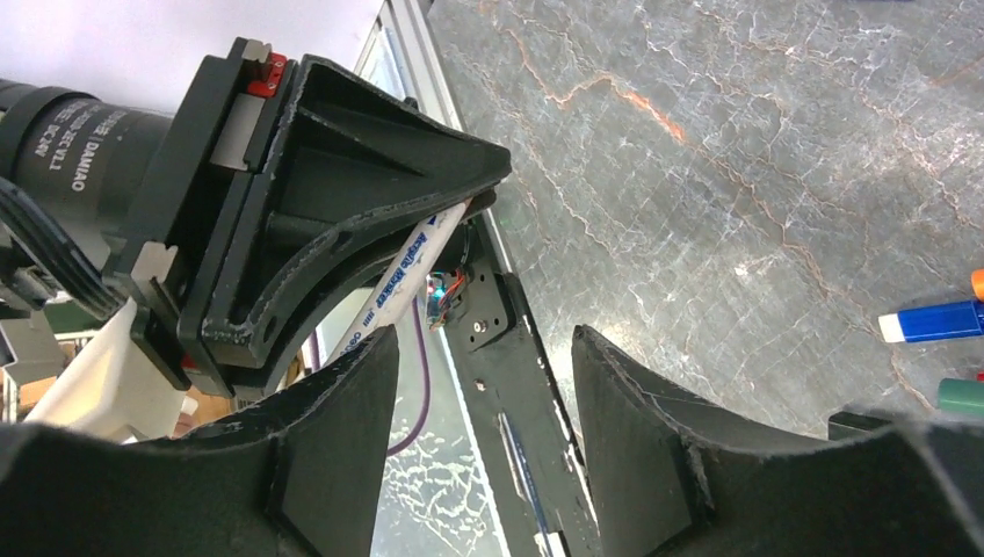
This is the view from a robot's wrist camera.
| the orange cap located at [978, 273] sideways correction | right by 17.9 centimeters |
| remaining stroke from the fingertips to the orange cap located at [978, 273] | 3.5 centimeters |
